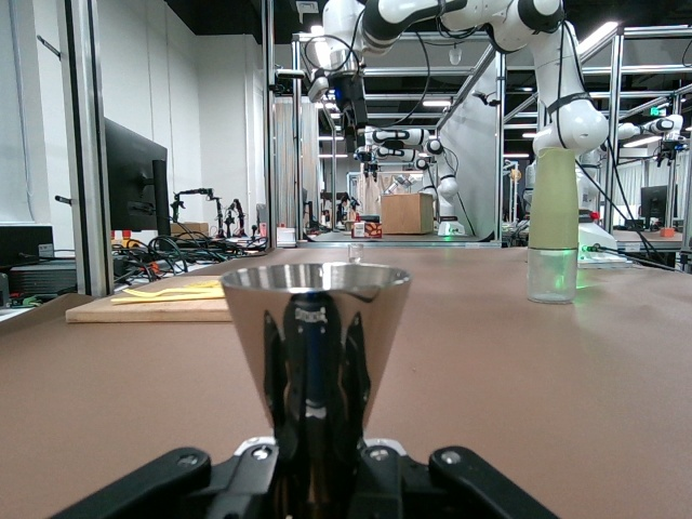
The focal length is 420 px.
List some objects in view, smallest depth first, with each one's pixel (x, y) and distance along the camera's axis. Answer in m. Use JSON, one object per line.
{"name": "wooden cutting board", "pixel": [103, 309], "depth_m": 0.541}
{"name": "black electronic device", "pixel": [4, 288], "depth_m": 0.616}
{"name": "green and clear bottle", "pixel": [554, 228], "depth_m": 0.617}
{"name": "yellow cloth", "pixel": [210, 290], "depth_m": 0.643}
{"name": "black electronic device", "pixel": [53, 278], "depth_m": 0.704}
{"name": "black electronic device", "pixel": [20, 244], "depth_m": 0.726}
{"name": "black computer monitor", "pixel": [136, 164], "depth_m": 1.342}

